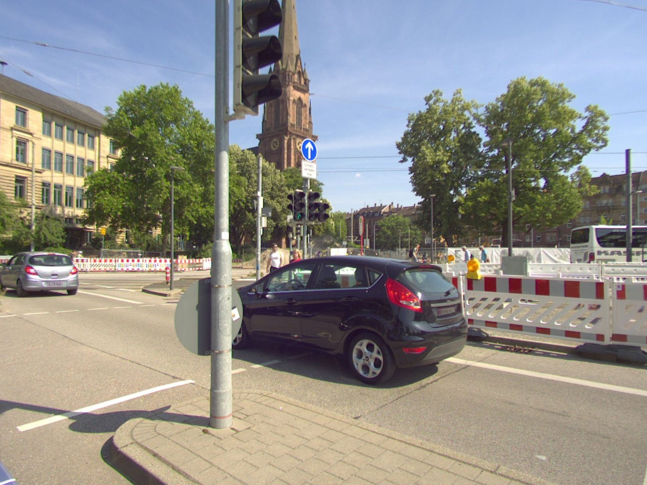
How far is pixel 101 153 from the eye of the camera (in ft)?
196

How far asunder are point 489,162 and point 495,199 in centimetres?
776

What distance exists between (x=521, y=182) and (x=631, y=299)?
44.3m

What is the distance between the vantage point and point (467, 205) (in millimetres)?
43741

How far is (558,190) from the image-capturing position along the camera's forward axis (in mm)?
43296

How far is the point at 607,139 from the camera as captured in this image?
4516 centimetres

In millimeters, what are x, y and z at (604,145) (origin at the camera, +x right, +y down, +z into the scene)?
(29959, -10041, 45870)

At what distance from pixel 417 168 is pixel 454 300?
45.3 metres

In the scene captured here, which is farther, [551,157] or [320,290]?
[551,157]

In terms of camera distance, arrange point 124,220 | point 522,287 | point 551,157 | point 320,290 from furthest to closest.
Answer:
point 124,220, point 551,157, point 522,287, point 320,290

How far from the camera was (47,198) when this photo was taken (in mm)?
54577

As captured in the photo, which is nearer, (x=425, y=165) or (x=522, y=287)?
(x=522, y=287)

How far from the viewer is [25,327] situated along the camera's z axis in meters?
7.59

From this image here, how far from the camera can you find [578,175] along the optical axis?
49.3 m

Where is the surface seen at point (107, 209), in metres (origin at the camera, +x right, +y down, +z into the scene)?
(-22.84, -3.37, 41.87)

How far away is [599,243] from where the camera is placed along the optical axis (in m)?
25.9

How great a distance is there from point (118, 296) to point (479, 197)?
3810cm

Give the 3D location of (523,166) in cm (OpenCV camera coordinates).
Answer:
(2036, -759, 4322)

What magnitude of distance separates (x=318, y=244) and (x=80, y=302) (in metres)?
42.3

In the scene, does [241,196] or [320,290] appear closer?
[320,290]

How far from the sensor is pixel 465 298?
428cm

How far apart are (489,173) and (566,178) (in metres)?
7.76

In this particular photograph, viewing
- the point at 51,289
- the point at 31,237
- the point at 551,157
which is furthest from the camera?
the point at 551,157
